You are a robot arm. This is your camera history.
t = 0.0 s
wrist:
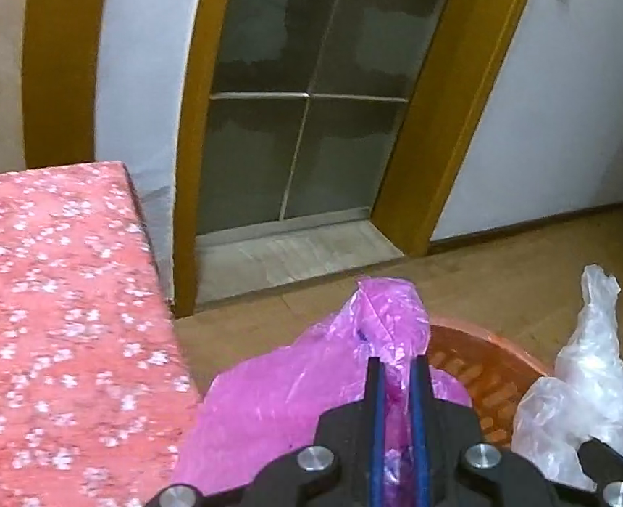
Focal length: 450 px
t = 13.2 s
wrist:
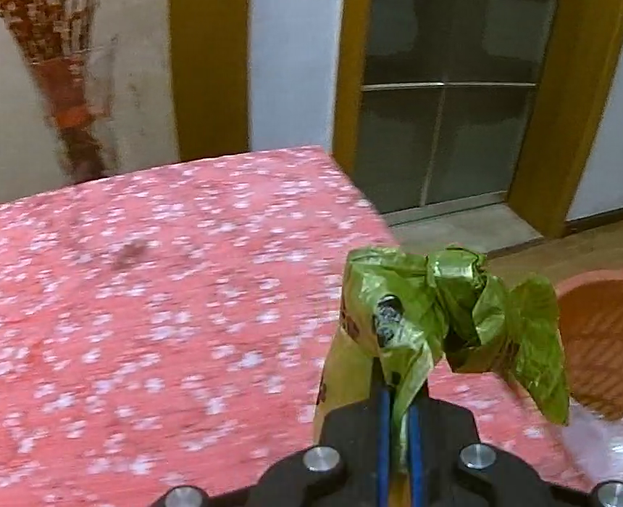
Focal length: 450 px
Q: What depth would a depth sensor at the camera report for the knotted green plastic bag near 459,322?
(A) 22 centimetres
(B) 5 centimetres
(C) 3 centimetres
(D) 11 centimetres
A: (D)
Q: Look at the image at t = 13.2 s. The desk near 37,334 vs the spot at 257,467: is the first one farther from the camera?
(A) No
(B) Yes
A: (B)
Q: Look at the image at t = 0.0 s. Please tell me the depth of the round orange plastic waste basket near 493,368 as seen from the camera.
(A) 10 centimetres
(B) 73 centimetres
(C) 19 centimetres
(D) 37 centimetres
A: (D)
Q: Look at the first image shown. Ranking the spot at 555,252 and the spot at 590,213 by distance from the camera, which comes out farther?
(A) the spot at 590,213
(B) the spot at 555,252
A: (A)
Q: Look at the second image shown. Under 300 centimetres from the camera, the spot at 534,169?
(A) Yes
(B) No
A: (A)
